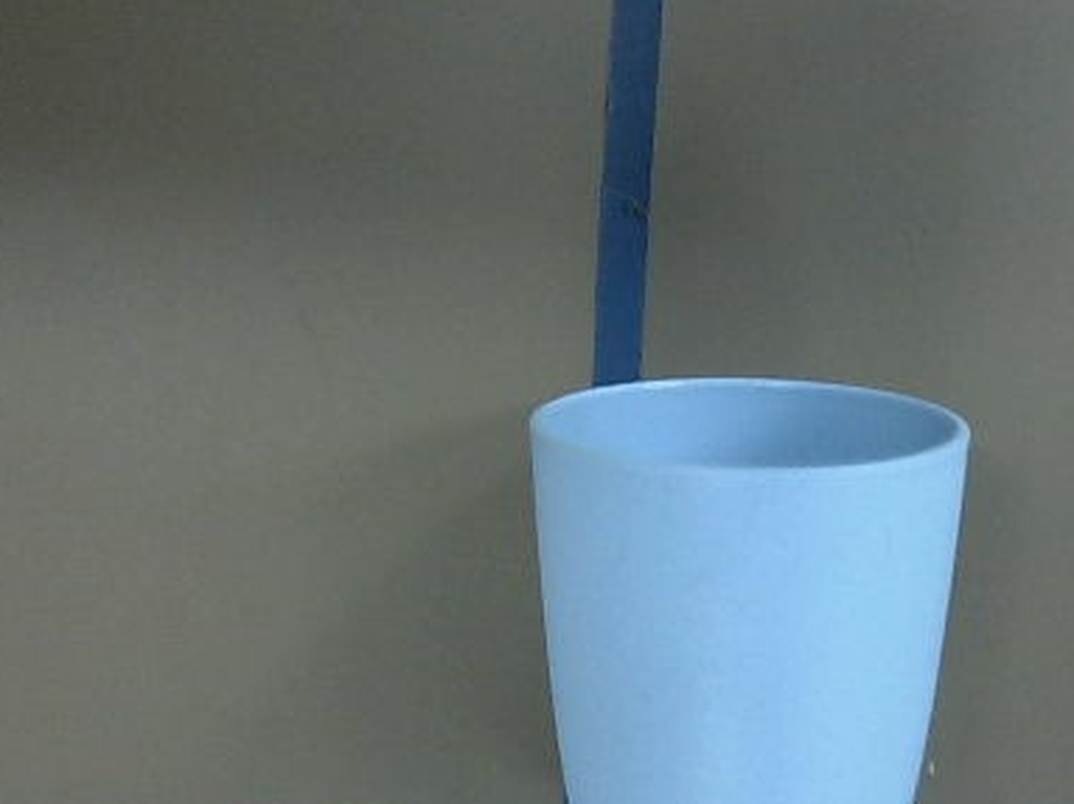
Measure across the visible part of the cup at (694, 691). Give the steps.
Real span ≈ 6.9 cm
Edges: (553, 691), (932, 691)
Apparent span = 932 − 553 = 379 px
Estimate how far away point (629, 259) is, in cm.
27.2
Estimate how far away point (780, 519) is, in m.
0.206
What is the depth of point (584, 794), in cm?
24.1
